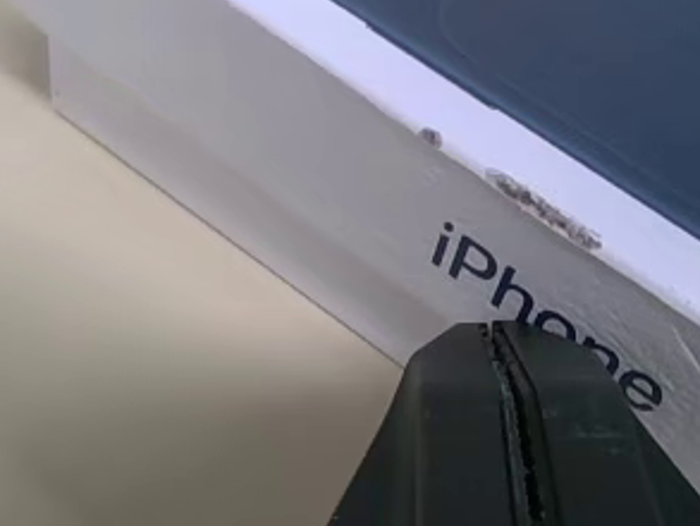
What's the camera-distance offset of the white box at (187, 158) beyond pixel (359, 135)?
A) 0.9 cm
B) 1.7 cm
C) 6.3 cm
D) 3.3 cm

D)

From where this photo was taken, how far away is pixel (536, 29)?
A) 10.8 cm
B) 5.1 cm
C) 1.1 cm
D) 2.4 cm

A)

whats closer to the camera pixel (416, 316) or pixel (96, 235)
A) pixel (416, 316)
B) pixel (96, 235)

A)

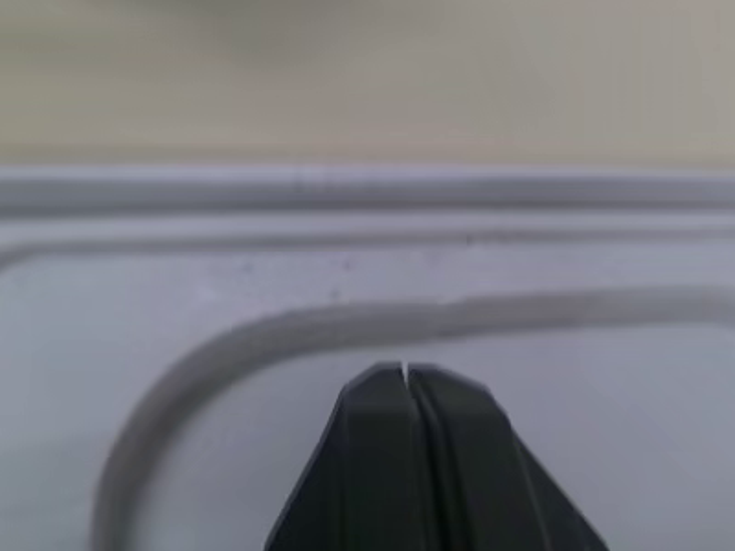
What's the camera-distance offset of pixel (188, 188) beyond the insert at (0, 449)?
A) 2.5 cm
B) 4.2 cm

A)

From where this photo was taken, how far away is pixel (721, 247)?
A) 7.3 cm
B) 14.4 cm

B)

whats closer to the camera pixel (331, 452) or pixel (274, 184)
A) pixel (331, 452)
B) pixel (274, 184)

A)

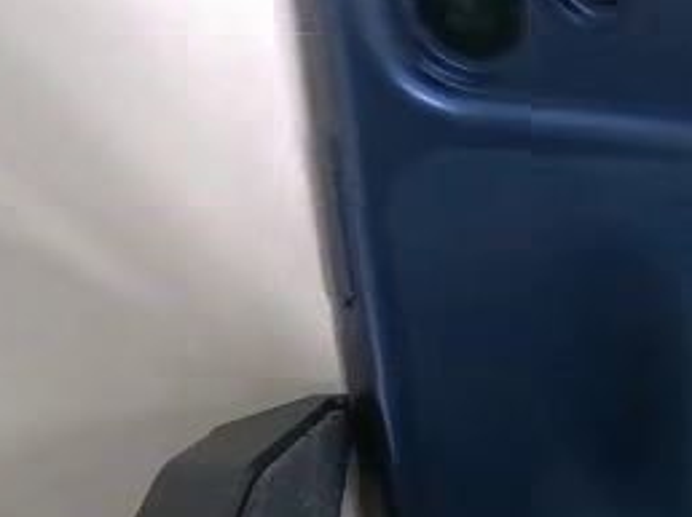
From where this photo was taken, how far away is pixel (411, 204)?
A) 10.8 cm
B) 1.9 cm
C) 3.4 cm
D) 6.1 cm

A)

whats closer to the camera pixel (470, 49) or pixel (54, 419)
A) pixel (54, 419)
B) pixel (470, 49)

A)

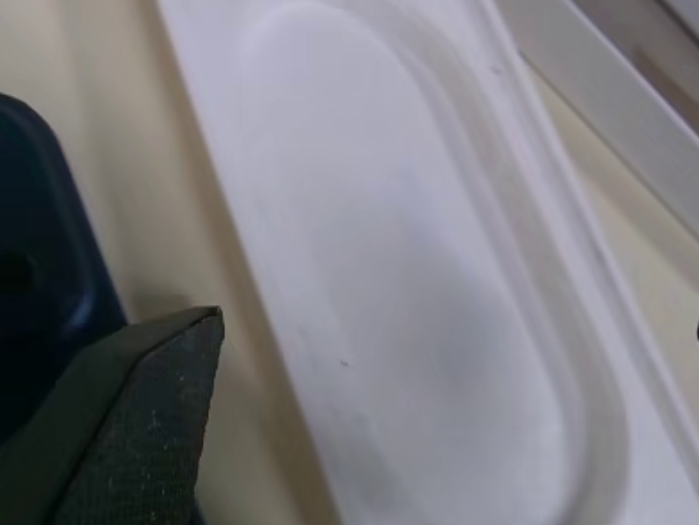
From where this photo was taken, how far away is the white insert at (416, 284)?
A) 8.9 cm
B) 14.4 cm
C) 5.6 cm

B)

